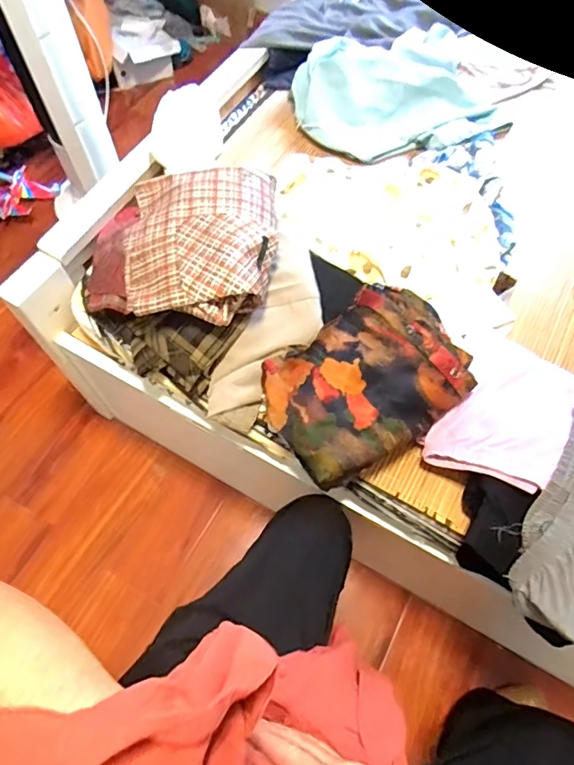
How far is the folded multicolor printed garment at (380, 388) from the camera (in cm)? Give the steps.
Endpoints: (276, 439), (438, 317)
Actual size ≈ 28.8 cm
Size in pixels = √((438 − 276)² + (439 − 317)²) = 203 px
Focal length ≈ 490 px
Depth = focal length × actual size / size in pixels = 490 × 28.8 / 203 = 69.5 cm
